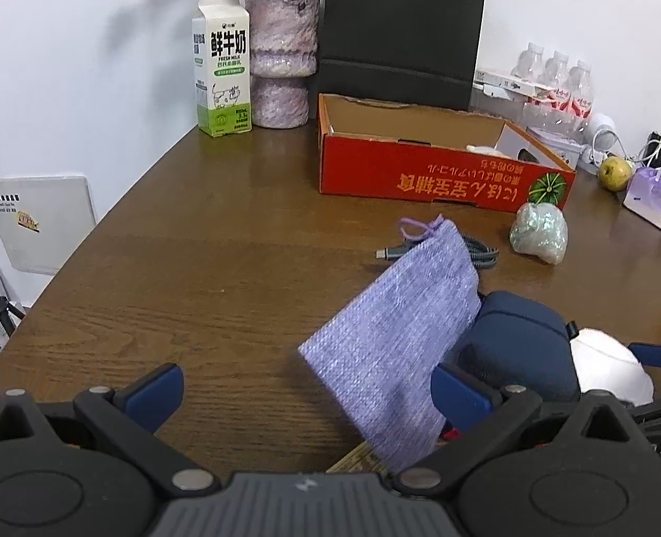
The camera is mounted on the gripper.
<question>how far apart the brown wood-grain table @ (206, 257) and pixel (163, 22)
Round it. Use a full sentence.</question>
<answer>Measured point to point, the brown wood-grain table @ (206, 257) and pixel (163, 22) are 59 centimeters apart.</answer>
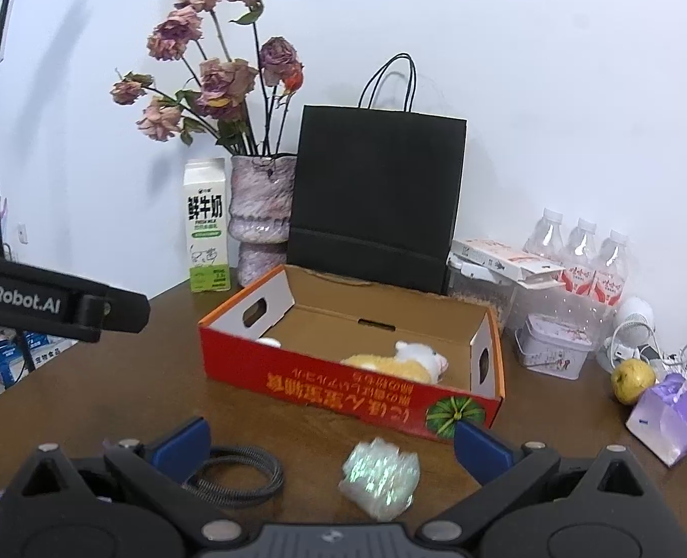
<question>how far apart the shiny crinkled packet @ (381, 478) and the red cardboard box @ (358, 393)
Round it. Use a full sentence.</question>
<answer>Measured point to point, the shiny crinkled packet @ (381, 478) and the red cardboard box @ (358, 393) are 11 centimeters apart.</answer>
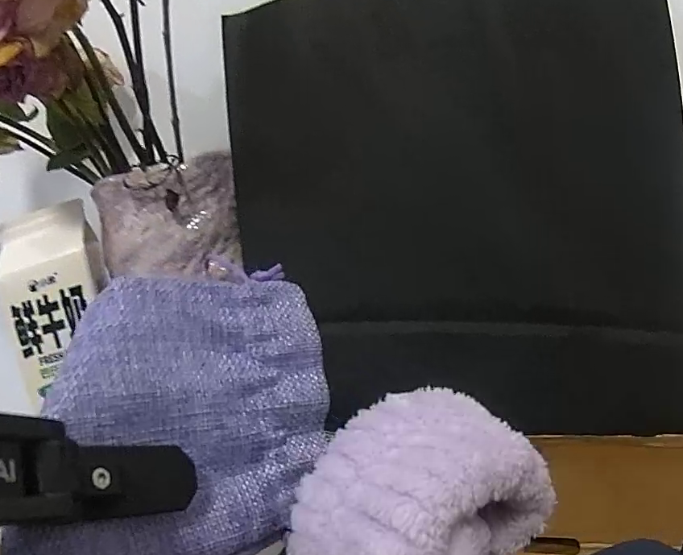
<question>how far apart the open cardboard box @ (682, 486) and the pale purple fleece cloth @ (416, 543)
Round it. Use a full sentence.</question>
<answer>Measured point to point, the open cardboard box @ (682, 486) and the pale purple fleece cloth @ (416, 543) are 23 centimeters apart.</answer>
